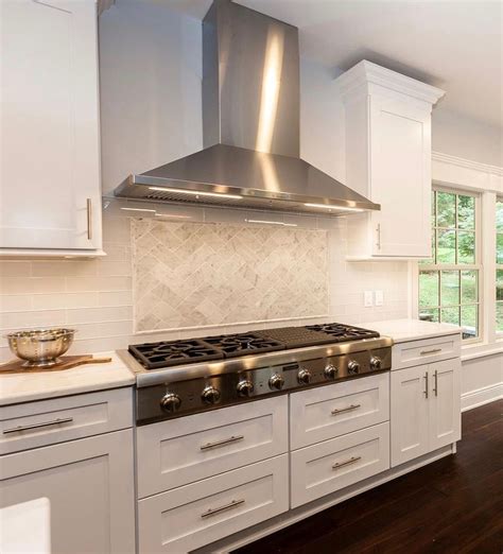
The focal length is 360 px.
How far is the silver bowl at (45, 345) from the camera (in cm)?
157.7
